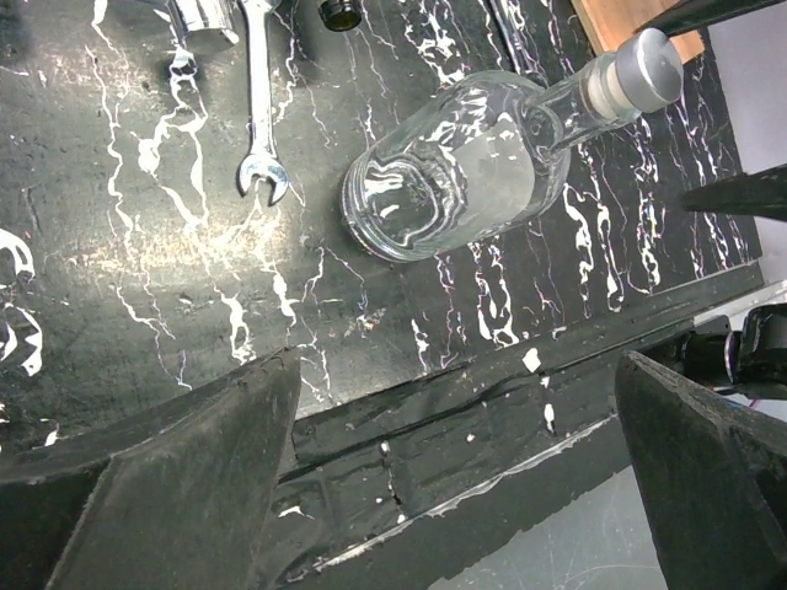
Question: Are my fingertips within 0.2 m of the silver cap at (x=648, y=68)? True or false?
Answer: true

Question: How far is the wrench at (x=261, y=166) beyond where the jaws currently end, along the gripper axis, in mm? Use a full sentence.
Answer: Moving straight along its axis, the tool tip reaches the level of the wrench at (x=261, y=166) after 218 mm.

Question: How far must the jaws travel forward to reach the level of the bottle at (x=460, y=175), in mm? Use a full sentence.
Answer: The gripper's remaining advance to be level with the bottle at (x=460, y=175) is 165 mm.

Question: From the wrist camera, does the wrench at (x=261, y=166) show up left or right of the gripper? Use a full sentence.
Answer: In this image, the wrench at (x=261, y=166) sits on the gripper's left.

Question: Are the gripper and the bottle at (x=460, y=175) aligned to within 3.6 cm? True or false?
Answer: false

